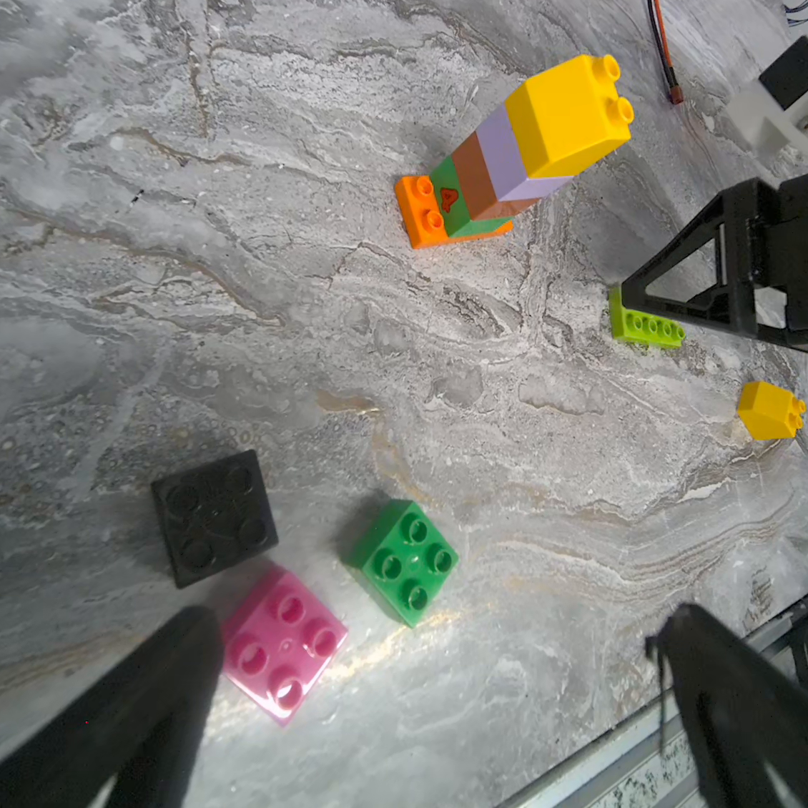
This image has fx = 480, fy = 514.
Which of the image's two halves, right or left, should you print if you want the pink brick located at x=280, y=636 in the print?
Left
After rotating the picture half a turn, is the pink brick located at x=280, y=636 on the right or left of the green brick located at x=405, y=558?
Right
